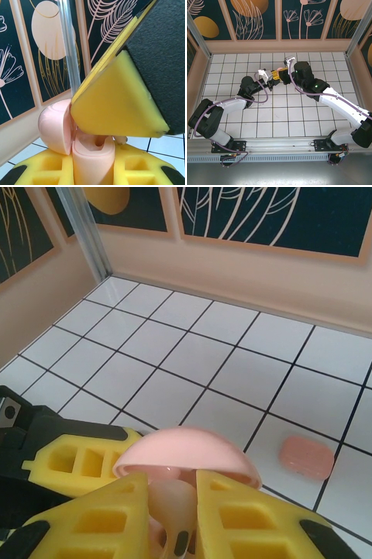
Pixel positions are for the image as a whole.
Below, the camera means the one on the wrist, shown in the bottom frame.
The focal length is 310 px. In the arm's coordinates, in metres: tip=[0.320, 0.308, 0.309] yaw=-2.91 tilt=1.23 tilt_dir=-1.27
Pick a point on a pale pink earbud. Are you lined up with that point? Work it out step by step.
Pale pink earbud: at (172, 501)
Spot straight below the gripper: (173, 489)
Error right in the picture ≈ 0.001 m
Error up in the picture ≈ -0.006 m
Picture right, in the arm's axes = (cos(yaw), sin(yaw)) = (cos(-2.91), sin(-2.91)) = (-0.973, -0.230)
Picture up, in the arm's axes = (-sin(yaw), cos(yaw)) = (0.230, -0.973)
Move = error right × picture right + error up × picture up = 0.001 × (-0.973, -0.230) + (-0.006) × (0.230, -0.973) = (-0.002, 0.006) m
New position = tip + move = (0.320, 0.308) + (-0.002, 0.006) = (0.318, 0.314) m
Length of the move = √((-0.002)² + 0.006²) = 0.006 m
Lined up (within 0.02 m)? 0.006 < 0.02, so yes
